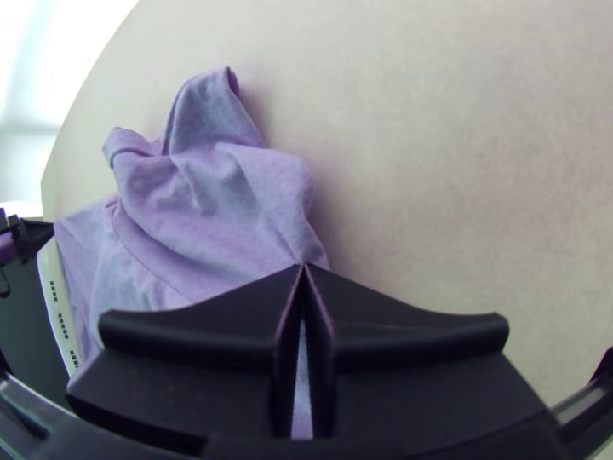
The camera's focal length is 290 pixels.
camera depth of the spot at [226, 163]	0.14m
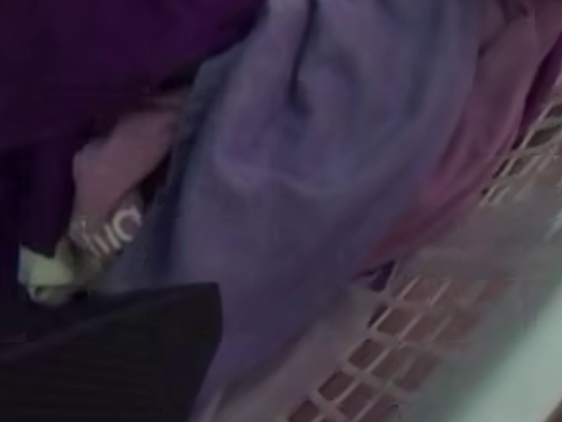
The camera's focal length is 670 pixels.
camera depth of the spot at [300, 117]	0.26m
